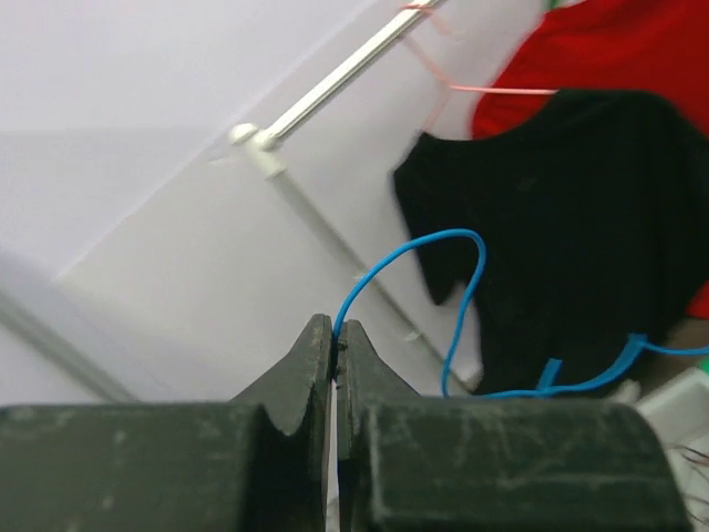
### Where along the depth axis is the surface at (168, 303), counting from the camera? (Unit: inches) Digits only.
28.7

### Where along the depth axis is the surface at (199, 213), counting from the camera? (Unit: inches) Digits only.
28.0

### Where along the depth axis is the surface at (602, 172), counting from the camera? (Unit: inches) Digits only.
19.1

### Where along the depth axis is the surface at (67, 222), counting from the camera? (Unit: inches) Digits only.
26.5

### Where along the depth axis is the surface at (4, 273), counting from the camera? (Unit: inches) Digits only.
26.3

